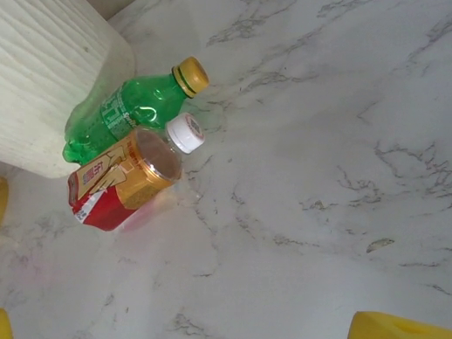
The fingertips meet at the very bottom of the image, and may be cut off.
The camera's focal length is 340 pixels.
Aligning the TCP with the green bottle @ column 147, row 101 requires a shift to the left.
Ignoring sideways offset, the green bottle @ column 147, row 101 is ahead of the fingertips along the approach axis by 24.0 centimeters.
